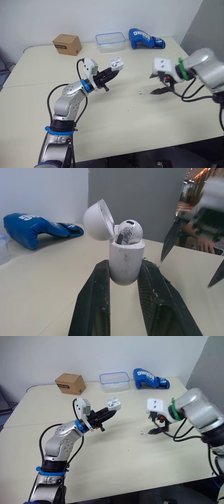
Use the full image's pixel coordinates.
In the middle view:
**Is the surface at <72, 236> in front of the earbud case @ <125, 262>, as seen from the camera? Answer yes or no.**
No.

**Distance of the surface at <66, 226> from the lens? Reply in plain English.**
The depth of the surface at <66, 226> is 0.566 m.

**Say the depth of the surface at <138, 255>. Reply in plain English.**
The surface at <138, 255> is at a depth of 0.075 m.

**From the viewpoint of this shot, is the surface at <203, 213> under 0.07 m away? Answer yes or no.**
No.

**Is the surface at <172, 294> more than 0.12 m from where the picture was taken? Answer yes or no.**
No.

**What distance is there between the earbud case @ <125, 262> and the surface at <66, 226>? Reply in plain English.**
The distance from the earbud case @ <125, 262> to the surface at <66, 226> is 0.538 m.

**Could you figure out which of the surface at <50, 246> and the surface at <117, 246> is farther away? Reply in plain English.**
Of the pair the surface at <50, 246> and the surface at <117, 246>, the one farther out is the surface at <50, 246>.

